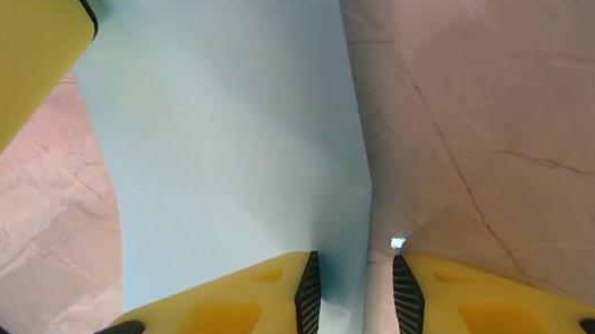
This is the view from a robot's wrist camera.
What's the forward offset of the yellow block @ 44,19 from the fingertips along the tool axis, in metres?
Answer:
0.007 metres
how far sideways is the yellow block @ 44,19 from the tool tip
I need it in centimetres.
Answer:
left by 5.5 centimetres
